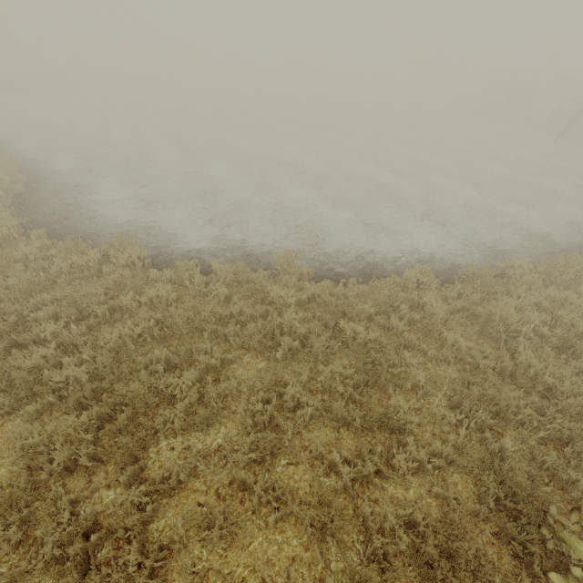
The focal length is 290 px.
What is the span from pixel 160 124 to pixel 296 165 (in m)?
14.1

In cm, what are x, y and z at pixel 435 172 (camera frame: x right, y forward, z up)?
(734, 1481, 604)

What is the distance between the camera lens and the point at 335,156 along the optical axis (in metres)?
16.8

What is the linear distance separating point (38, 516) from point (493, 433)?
583 cm

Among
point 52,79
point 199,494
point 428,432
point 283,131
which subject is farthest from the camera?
point 52,79

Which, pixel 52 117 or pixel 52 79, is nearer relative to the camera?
pixel 52 117

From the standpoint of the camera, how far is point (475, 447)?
4.06 meters

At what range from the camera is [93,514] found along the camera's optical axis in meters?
3.12

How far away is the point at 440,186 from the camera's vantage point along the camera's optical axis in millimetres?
13195

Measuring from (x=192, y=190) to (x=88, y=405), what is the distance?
943 centimetres

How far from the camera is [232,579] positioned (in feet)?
9.68

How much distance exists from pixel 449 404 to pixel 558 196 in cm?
1337

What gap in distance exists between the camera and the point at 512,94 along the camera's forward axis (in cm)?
2830

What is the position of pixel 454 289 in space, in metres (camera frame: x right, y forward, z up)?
(3.61, 6.47, 0.05)

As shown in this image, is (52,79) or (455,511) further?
(52,79)

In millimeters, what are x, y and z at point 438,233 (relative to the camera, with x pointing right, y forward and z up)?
(4743, 9398, 1865)

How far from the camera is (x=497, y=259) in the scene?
812 cm

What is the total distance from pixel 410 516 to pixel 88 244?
28.3ft

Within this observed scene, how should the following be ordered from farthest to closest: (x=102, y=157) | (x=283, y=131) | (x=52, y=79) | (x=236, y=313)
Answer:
(x=52, y=79)
(x=283, y=131)
(x=102, y=157)
(x=236, y=313)

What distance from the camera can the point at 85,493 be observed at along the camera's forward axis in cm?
333

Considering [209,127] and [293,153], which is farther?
[209,127]

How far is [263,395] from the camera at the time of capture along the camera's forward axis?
4273 mm
